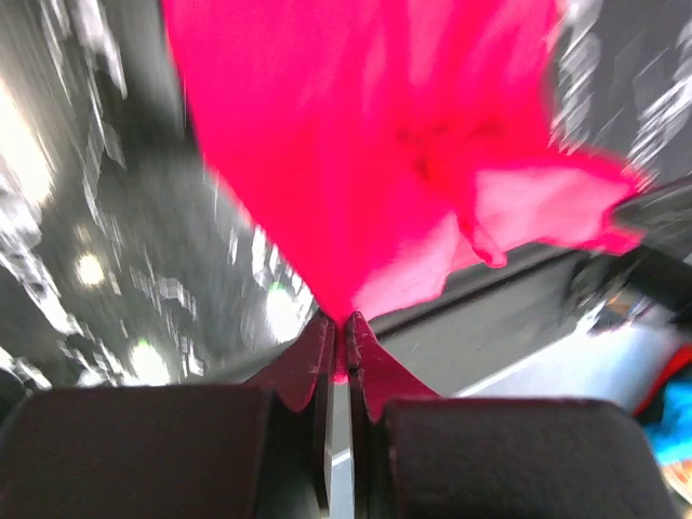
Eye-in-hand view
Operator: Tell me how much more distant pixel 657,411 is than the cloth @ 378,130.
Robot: 19.0 inches.
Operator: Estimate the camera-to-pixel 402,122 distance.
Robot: 9.3 inches.
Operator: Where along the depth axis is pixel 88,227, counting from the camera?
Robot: 7.8 inches.
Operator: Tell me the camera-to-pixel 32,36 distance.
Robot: 6.2 inches.
